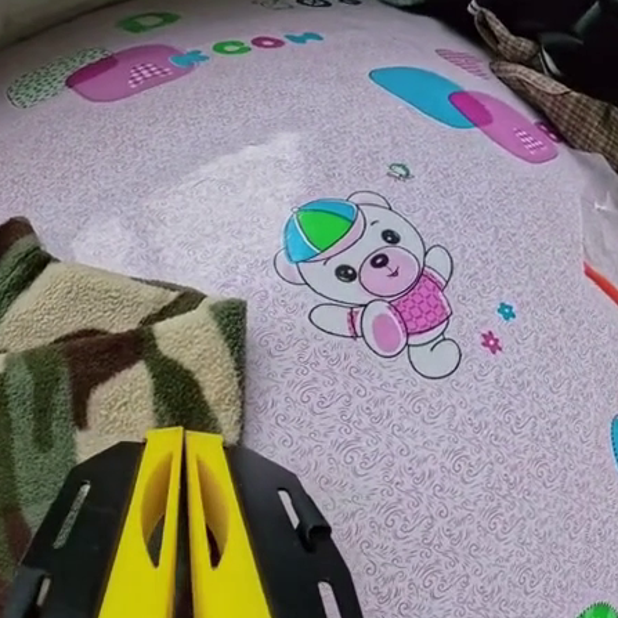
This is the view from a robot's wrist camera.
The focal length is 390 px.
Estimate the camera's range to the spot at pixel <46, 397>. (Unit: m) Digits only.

0.195

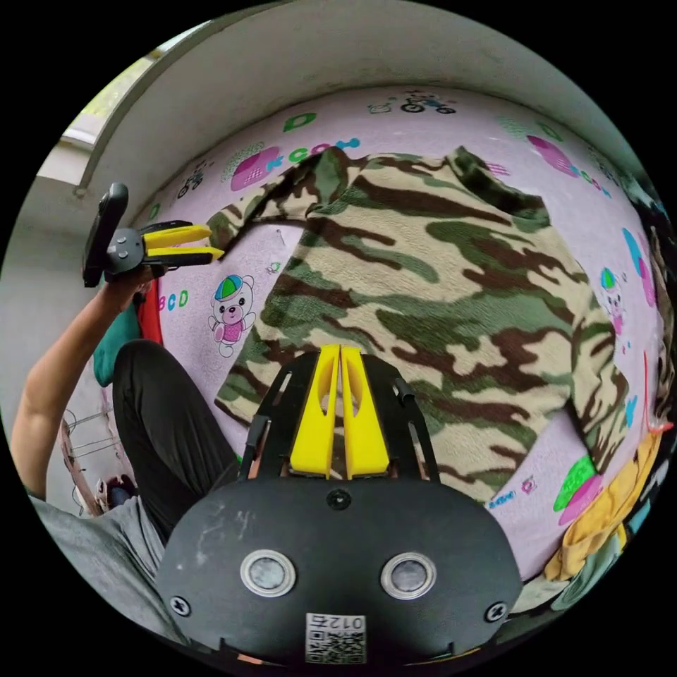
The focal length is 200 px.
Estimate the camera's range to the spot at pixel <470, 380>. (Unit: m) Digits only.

0.245

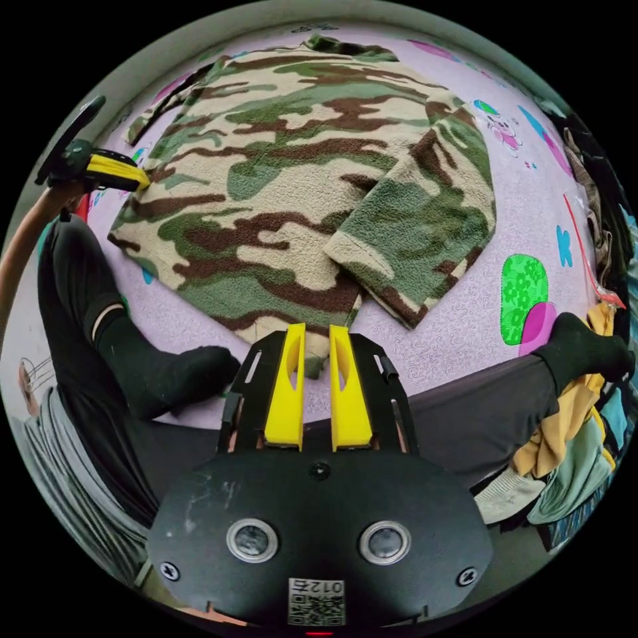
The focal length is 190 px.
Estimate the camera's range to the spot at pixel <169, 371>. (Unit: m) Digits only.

0.177

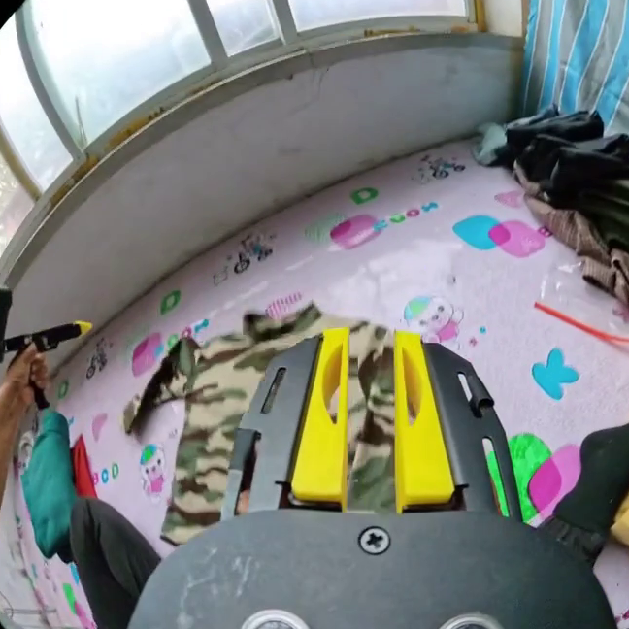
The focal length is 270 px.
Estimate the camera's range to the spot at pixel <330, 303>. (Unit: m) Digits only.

0.725

